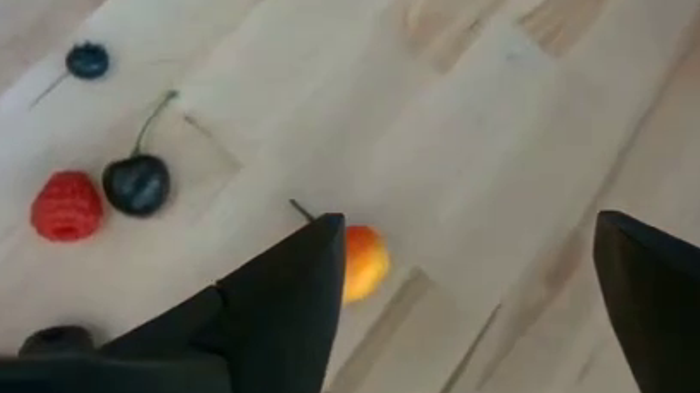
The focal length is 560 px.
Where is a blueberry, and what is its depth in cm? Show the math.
Pixel: (88, 60)
Endpoints: (66, 60), (108, 60)
Apparent size = 108 − 66 = 42 px
True size ≈ 1.6 cm
Depth = focal length × true size ÷ apparent size = 560 × 1.6 ÷ 42 = 21.3 cm
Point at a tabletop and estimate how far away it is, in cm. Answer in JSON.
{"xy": [450, 66], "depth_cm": 27.2}
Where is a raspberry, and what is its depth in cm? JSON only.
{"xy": [66, 205], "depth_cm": 20.3}
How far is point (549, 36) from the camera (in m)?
0.290
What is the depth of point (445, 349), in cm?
25.2
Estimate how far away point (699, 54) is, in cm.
31.6
